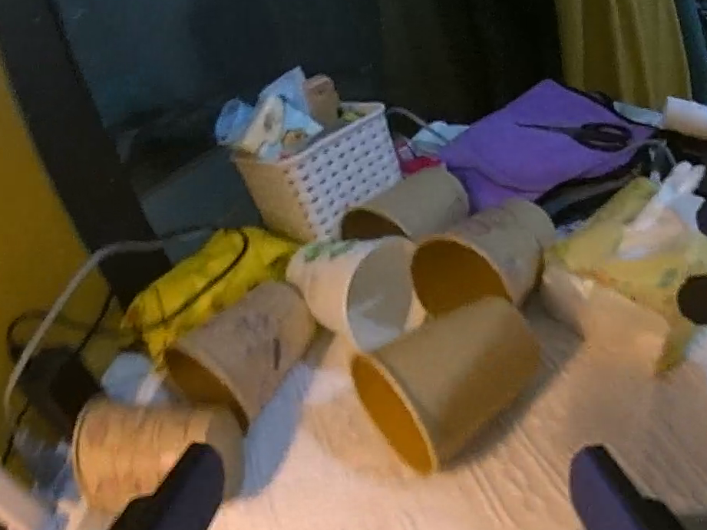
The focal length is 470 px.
What would you say the width of the cup at 449,377 is?

0.057 m

Give me the range from the camera to the cup at 449,377.

0.203 m

Sanity check: how long is the cup at 449,377 really?

0.095 m

